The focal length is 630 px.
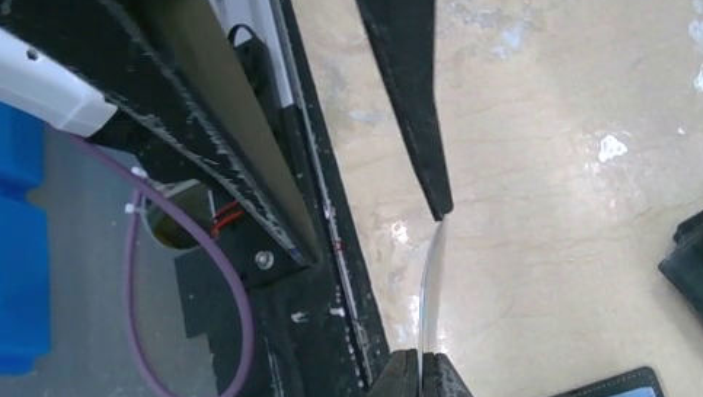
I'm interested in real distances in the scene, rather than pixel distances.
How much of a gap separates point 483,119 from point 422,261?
10.5 cm

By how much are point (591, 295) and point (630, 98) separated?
129 mm

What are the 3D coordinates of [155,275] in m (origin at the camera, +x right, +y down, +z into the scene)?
(-0.152, 0.062, 0.514)

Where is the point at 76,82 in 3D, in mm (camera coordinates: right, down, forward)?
(-140, -59, 350)

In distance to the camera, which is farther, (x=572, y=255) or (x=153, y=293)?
(x=153, y=293)

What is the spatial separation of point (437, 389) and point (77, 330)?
494mm

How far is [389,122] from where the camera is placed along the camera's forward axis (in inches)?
18.31

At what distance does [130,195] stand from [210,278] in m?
0.12

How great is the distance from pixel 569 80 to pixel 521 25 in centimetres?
5.7

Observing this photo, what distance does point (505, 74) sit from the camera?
0.43 metres

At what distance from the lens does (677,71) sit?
0.38 meters

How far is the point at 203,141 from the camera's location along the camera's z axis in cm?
14.2

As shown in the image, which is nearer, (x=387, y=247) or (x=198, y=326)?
(x=387, y=247)

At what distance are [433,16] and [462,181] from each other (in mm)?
302

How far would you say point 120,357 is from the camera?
507 millimetres

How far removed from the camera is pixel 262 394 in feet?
1.44

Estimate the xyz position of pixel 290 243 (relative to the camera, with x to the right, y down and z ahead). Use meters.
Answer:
(-0.015, 0.012, 0.167)

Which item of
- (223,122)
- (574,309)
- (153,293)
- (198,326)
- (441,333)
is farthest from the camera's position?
(153,293)

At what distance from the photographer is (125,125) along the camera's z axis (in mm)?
373

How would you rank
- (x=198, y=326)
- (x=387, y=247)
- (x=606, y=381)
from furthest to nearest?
(x=198, y=326) → (x=387, y=247) → (x=606, y=381)

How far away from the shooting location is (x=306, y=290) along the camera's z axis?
450 millimetres

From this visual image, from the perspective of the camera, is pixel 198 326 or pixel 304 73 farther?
pixel 304 73

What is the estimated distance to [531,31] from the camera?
43.3cm
